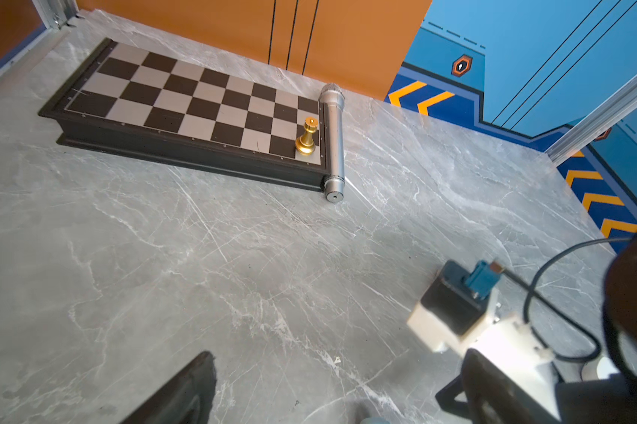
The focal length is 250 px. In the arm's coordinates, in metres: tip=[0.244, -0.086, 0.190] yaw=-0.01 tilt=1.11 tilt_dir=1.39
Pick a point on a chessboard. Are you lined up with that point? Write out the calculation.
Chessboard: at (144, 105)
Spot straight below the gripper: (269, 394)
Offset right in the image: about -0.197 m
Offset up in the image: about 0.273 m
Image right, in the arm's axes = (cos(yaw), sin(yaw)) = (cos(-0.01), sin(-0.01)) = (1.000, -0.010)
Image up, in the arm's axes = (-sin(yaw), cos(yaw)) = (0.010, 1.000)
Move = offset right * image right + offset up * image up = -0.197 * (1.000, -0.010) + 0.273 * (0.010, 1.000) = (-0.194, 0.275) m
Goal = tip + move = (0.244, -0.086) + (-0.194, 0.275) = (0.050, 0.189) m
Distance to move = sqrt((-0.194)^2 + 0.275^2) = 0.337 m
Lined up (within 0.02 m)? 0.337 >= 0.02, so no
